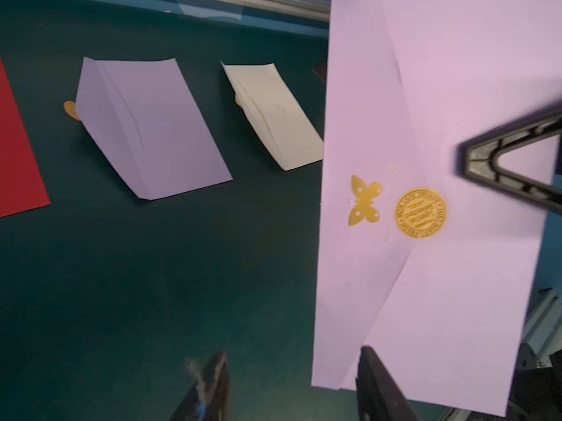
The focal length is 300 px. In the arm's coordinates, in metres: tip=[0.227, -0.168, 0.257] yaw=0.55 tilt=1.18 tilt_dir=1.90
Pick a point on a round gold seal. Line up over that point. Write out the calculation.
Round gold seal: pixel (420, 213)
Where the gripper would land: (166, 404)
Error right in the picture ~ 0.064 m
Error up in the picture ~ 0.060 m
Picture right, in the arm's axes = (cos(yaw), sin(yaw)) = (cos(0.55), sin(0.55)) = (0.853, 0.523)
Picture up, in the arm's axes = (-sin(yaw), cos(yaw)) = (-0.523, 0.853)
Move = error right * picture right + error up * picture up = 0.064 * (0.853, 0.523) + 0.060 * (-0.523, 0.853) = (0.023, 0.085) m
Target = tip + move = (0.227, -0.168) + (0.023, 0.085) = (0.250, -0.083) m
Distance to move = sqrt(0.023**2 + 0.085**2) = 0.088 m
Lined up to begin with (within 0.02 m)? 0.088 >= 0.02, so no
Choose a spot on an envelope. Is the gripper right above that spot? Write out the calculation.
Envelope: pixel (451, 98)
Where the gripper would land: (166, 404)
Error right in the picture ~ 0.056 m
Error up in the picture ~ 0.096 m
Picture right, in the arm's axes = (cos(yaw), sin(yaw)) = (cos(0.55), sin(0.55)) = (0.853, 0.523)
Picture up, in the arm's axes = (-sin(yaw), cos(yaw)) = (-0.523, 0.853)
Move = error right * picture right + error up * picture up = 0.056 * (0.853, 0.523) + 0.096 * (-0.523, 0.853) = (-0.002, 0.111) m
Target = tip + move = (0.227, -0.168) + (-0.002, 0.111) = (0.225, -0.057) m
Distance to move = sqrt((-0.002)**2 + 0.111**2) = 0.111 m
Lined up (within 0.02 m)? 0.111 >= 0.02, so no
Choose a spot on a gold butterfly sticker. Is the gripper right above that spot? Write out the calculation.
Gold butterfly sticker: pixel (363, 199)
Where the gripper would land: (166, 404)
Error right in the picture ~ 0.039 m
Error up in the picture ~ 0.067 m
Picture right, in the arm's axes = (cos(yaw), sin(yaw)) = (cos(0.55), sin(0.55)) = (0.853, 0.523)
Picture up, in the arm's axes = (-sin(yaw), cos(yaw)) = (-0.523, 0.853)
Move = error right * picture right + error up * picture up = 0.039 * (0.853, 0.523) + 0.067 * (-0.523, 0.853) = (-0.002, 0.078) m
Target = tip + move = (0.227, -0.168) + (-0.002, 0.078) = (0.225, -0.090) m
Distance to move = sqrt((-0.002)**2 + 0.078**2) = 0.078 m
Lined up (within 0.02 m)? 0.078 >= 0.02, so no
